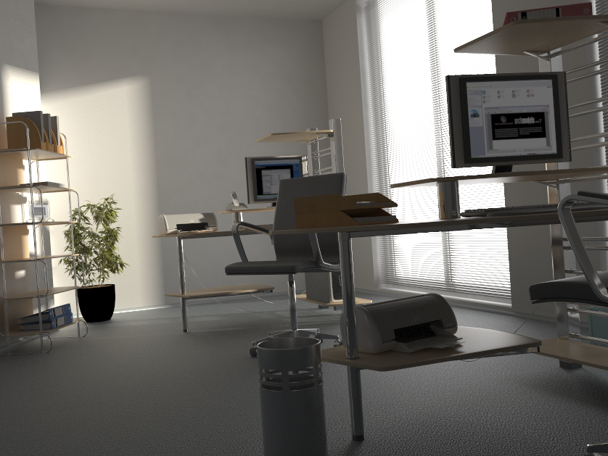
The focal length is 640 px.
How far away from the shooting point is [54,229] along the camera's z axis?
6048mm

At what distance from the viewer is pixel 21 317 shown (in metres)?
4.63

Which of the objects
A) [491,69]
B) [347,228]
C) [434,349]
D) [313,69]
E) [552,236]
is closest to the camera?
[347,228]

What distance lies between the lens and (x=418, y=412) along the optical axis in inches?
97.2

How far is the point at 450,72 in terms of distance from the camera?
523 centimetres

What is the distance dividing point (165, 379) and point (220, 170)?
367 centimetres

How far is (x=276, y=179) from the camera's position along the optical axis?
17.0ft

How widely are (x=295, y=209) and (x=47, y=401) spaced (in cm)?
157

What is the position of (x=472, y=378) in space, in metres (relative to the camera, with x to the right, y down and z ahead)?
(0.76, 0.68, 2.94)

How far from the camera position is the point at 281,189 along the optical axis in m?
4.17

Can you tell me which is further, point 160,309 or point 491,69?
point 160,309

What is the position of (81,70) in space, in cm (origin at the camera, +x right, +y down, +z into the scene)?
(-215, -152, 617)

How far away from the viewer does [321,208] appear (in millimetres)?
2309

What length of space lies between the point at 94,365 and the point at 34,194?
1924 millimetres

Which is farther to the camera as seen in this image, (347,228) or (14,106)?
(14,106)

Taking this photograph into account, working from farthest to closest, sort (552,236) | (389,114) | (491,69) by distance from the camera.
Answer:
(389,114), (491,69), (552,236)

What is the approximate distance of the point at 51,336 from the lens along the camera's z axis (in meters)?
5.01

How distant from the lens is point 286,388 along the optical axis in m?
1.99

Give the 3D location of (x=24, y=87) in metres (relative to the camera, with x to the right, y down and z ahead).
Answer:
(-2.21, -1.11, 5.02)

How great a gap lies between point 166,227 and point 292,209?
125cm

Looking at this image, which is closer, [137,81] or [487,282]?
[487,282]

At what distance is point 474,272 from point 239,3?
350 cm

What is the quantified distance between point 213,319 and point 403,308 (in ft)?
10.6
